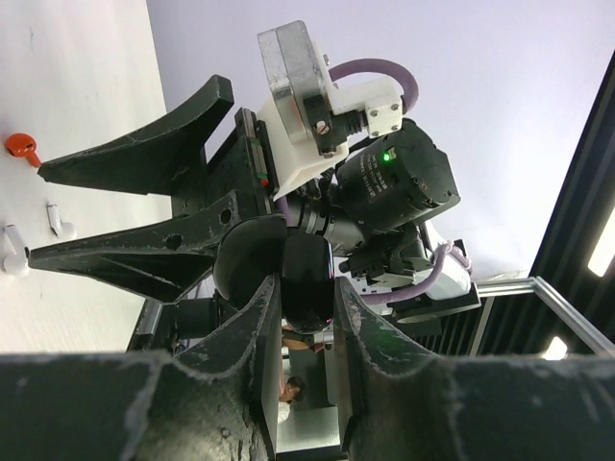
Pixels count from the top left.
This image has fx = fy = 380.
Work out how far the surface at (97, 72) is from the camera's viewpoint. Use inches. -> Around 15.0 in.
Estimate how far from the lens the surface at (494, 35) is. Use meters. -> 0.723 m, roughly.
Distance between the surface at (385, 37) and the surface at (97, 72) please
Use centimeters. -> Close to 52.2 cm.
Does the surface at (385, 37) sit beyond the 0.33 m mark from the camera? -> yes
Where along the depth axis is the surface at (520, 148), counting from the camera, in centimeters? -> 86.4 cm, roughly.
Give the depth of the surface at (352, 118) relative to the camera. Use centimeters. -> Maybe 16.1 cm.
